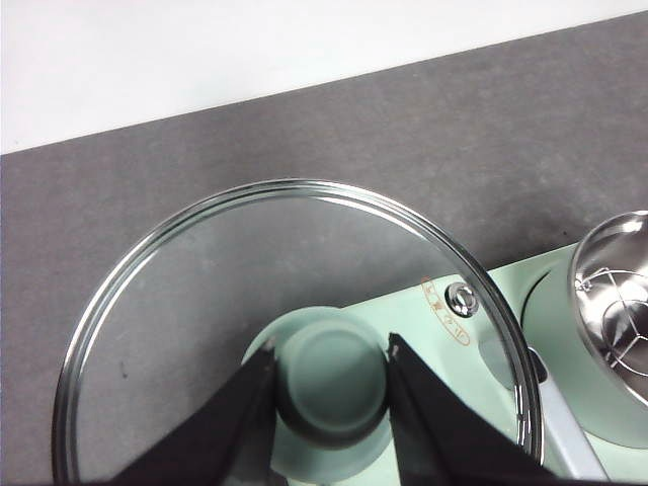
<question>Can you tell how far the smooth rounded green knob at pixel (331, 380) is from the camera? Report lengths in centimetres.</question>
<answer>10.5 cm.</answer>
<question>Hey, how wide's the smooth rounded green knob at pixel (331, 380)? Report lengths in centimetres.</question>
<answer>2.5 cm.</answer>
<question>From this vantage point, how far off is the lid at pixel (275, 255)? Report lengths in centimetres.</question>
<answer>40.8 cm.</answer>
